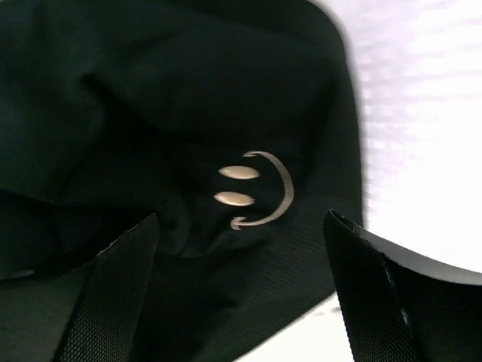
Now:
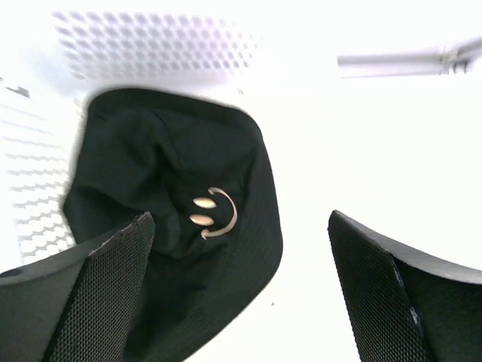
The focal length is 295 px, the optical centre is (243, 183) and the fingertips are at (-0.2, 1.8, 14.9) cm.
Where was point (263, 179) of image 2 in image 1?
[344, 135]
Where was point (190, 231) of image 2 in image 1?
[215, 217]
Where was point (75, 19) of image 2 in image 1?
out of view
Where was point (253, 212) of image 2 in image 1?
[320, 189]
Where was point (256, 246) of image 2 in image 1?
[320, 241]
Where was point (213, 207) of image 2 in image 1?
[254, 177]
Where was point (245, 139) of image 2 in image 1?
[312, 61]
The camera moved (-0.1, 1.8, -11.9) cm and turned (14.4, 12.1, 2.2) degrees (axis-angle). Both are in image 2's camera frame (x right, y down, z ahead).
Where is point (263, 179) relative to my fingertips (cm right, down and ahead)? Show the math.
In image 1: (344, 135)
Lens distortion: small
With the camera's turn undone = (344, 135) rotated by (-14.4, -12.1, -2.2) degrees = (277, 208)
Disparity in y = 208 - 179 = 29 px
Pixels from centre = 208 - 183 = 25 px
Depth = (focal length × move down - pixels from centre × move ahead) / disparity = (295 × 1.8 - 25 × (-11.9)) / 29 = (531 - (-297.5)) / 29 = 828.5 / 29 = 28.6 cm
Right of the camera = (x - centre x) × depth / focal length = (263 - 243) × 28.6 / 295 = 1.9 cm
Down from the camera = (y - centre y) × depth / focal length = (179 - 183) × 28.6 / 295 = -0.4 cm
From the fingertips = (right, down, depth) - fingertips = (1.9, -0.4, 28.6) - (-0.2, 1.8, 14.9) = (2.1, -2.2, 13.7) cm
Between the fingers? no
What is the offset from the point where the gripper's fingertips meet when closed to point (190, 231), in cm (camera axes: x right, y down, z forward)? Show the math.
In image 1: (215, 217)
Lens distortion: small
With the camera's turn undone = (215, 217) rotated by (-14.4, -12.1, -2.2) degrees = (148, 302)
Disparity in y = 302 - 231 = 71 px
Pixels from centre = 302 - 183 = 119 px
Depth = (focal length × move down - pixels from centre × move ahead) / disparity = (295 × 1.8 - 119 × (-11.9)) / 71 = (531 - (-1416.1)) / 71 = 1947.1 / 71 = 27.4 cm
Right of the camera = (x - centre x) × depth / focal length = (190 - 243) × 27.4 / 295 = -4.9 cm
Down from the camera = (y - centre y) × depth / focal length = (231 - 183) × 27.4 / 295 = 4.5 cm
From the fingertips = (right, down, depth) - fingertips = (-4.9, 4.5, 27.4) - (-0.2, 1.8, 14.9) = (-4.7, 2.7, 12.5) cm
Between the fingers? no
